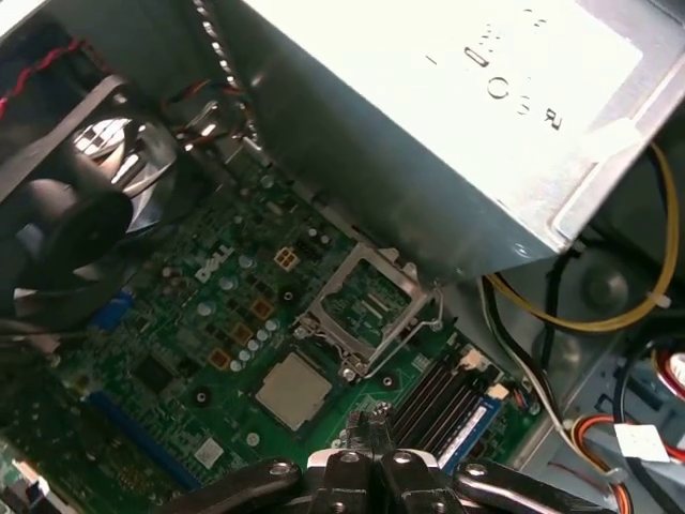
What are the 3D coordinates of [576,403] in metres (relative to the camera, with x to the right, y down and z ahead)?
(0.140, 0.084, 0.251)

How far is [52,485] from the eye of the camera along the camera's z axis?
0.543 ft

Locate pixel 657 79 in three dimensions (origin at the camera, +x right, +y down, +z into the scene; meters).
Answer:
(0.089, -0.051, 0.118)

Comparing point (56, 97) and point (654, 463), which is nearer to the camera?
point (56, 97)

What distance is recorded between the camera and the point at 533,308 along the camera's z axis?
219mm

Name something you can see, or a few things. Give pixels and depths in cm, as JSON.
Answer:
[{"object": "grey power supply", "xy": [460, 119], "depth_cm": 11.6}]

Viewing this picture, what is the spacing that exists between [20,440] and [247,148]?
19.1cm

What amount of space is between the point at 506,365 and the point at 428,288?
0.242 ft

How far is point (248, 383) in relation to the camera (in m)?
0.24

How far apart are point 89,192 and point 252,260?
11.5cm

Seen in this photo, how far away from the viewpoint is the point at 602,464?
21.7cm

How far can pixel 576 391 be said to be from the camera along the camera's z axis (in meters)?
0.25

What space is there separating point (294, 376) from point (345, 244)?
0.08m

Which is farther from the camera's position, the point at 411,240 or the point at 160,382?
the point at 160,382

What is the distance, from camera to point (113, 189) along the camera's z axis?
0.15 meters

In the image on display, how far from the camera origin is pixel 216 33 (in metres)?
0.15

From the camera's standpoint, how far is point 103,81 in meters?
0.11
